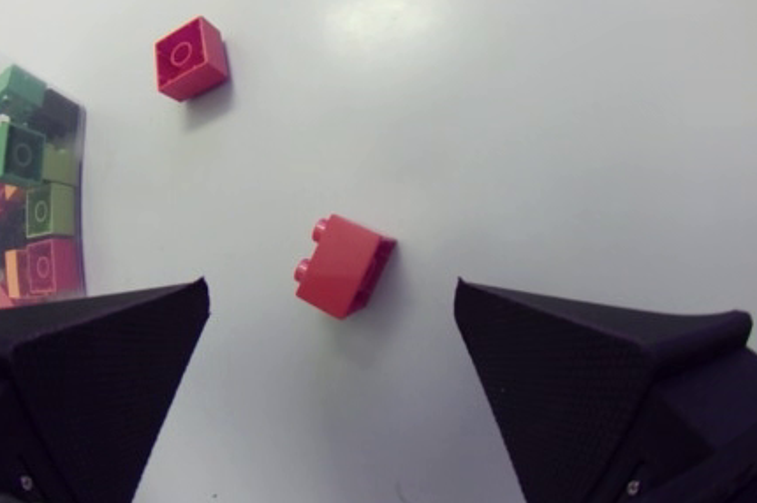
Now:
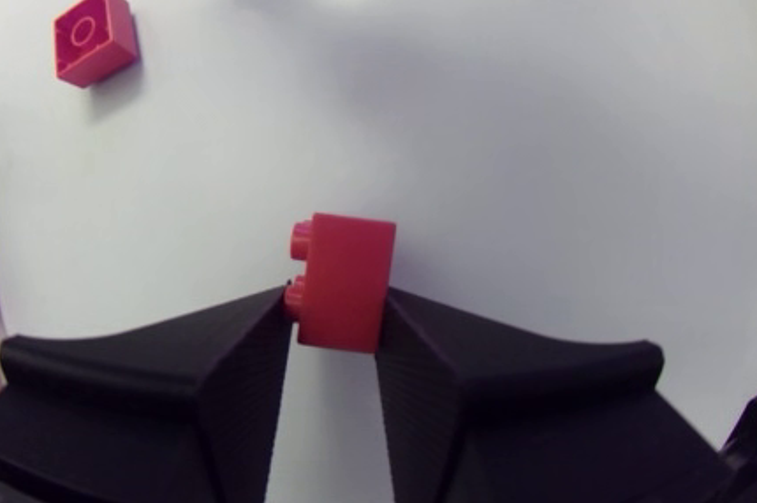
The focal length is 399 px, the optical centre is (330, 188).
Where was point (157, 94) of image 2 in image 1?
[244, 110]
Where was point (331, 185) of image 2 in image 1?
[391, 190]
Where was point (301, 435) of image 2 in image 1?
[346, 418]
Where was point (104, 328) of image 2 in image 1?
hidden
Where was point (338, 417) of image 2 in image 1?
[382, 403]
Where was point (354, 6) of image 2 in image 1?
[414, 36]
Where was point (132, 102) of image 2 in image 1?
[223, 117]
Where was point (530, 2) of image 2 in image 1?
[571, 28]
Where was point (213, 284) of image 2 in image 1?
[284, 273]
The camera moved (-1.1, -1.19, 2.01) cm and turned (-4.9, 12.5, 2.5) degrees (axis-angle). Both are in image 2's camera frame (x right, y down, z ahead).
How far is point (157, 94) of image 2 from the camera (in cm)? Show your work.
Same point in image 1: (244, 110)
Lens distortion: too large to triangulate
Depth by eye: about 14.8 cm
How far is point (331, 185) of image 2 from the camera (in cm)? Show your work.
Same point in image 1: (391, 190)
Lens distortion: small
With the camera's turn undone = (391, 190) rotated by (4.9, -12.5, -2.5) degrees = (303, 155)
Disparity in y = 155 - 185 = -30 px
Pixels from centre = 155 - 188 = -33 px
Depth = (focal length * move down - pixels from centre * move ahead) / disparity = (399 * (-1.19) - (-33) * 2.01) / (-30) = (-474.81 - (-66.33)) / (-30) = -408.48 / (-30) = 13.6 cm
